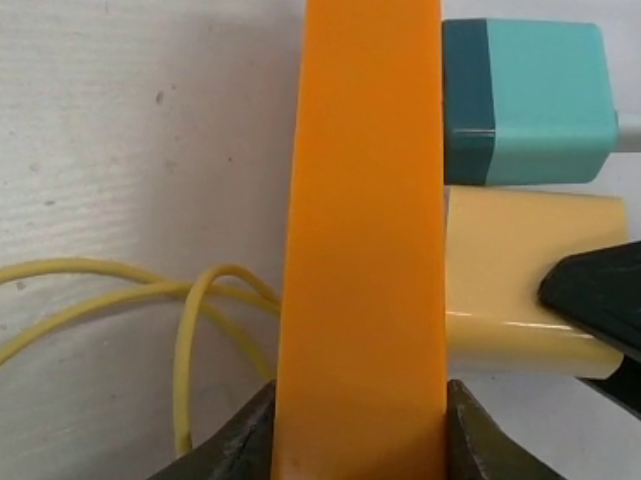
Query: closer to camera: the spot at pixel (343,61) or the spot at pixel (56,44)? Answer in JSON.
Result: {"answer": "spot at pixel (343,61)"}
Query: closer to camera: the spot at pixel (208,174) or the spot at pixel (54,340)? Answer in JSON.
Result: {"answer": "spot at pixel (54,340)"}
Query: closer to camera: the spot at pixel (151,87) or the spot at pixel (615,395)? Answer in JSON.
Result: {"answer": "spot at pixel (615,395)"}
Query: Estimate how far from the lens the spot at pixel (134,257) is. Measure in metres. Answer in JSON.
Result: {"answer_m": 0.178}
